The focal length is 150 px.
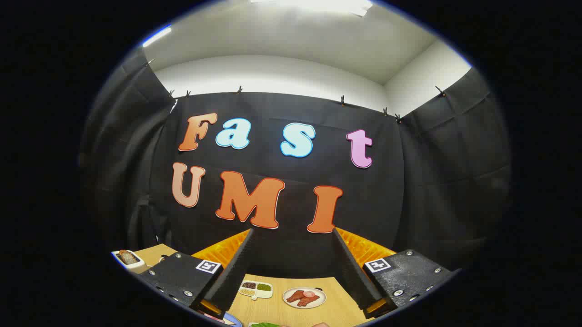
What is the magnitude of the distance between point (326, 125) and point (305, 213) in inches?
25.92

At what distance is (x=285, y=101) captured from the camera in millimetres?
1000

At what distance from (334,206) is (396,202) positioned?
18.61 inches

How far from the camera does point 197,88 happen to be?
117.1cm

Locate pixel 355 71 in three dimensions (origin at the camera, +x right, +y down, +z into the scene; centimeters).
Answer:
(93.2, -175.2, 168.5)

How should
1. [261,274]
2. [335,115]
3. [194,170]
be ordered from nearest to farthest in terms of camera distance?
1. [261,274]
2. [194,170]
3. [335,115]

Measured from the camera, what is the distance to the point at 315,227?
2.577 ft

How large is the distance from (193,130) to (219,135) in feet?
0.92

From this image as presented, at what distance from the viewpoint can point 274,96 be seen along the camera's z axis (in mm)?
1013

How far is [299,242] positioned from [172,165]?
3.632 ft

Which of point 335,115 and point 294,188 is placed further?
point 335,115

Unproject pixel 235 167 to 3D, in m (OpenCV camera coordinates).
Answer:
(-0.360, -0.011, 0.855)

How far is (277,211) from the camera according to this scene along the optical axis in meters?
0.80

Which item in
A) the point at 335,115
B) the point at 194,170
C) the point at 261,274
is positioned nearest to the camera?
the point at 261,274

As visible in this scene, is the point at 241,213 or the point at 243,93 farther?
the point at 243,93

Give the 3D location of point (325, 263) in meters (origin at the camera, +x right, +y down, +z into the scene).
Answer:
(0.186, 0.667, 0.737)

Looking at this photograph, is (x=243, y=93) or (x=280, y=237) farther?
(x=243, y=93)

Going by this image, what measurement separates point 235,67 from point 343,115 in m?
1.55

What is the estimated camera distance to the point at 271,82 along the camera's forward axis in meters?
1.36

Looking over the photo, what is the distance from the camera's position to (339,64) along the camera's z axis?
1630 millimetres

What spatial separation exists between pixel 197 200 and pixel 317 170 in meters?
0.81

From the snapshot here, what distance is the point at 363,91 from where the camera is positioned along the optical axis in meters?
1.53

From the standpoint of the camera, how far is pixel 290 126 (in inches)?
36.42
